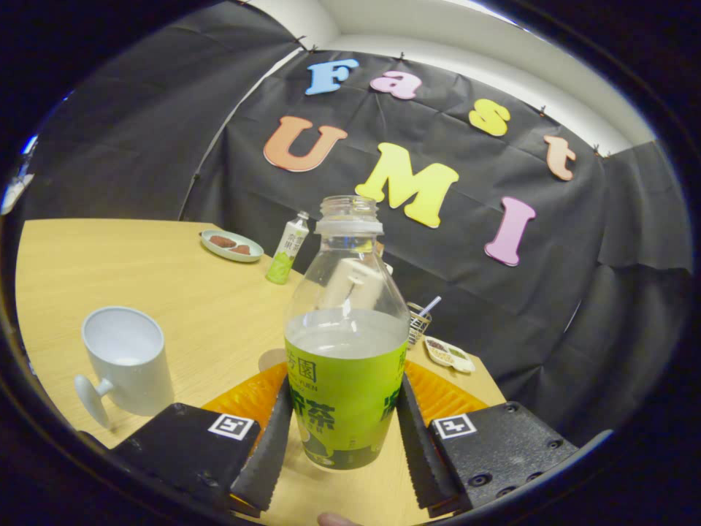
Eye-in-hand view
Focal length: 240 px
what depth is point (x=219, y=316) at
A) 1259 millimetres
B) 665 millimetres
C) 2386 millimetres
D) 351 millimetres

D

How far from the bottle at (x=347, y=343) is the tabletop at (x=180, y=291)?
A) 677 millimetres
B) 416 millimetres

B

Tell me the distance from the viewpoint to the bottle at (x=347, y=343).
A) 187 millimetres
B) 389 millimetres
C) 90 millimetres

C

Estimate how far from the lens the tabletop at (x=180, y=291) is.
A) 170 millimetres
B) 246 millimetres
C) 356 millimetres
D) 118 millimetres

C

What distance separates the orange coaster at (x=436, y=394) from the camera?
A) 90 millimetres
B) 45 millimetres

A

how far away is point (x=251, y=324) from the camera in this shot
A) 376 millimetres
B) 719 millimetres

A

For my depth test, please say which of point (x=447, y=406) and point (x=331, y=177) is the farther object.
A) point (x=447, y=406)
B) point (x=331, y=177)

B

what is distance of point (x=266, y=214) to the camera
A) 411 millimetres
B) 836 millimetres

B

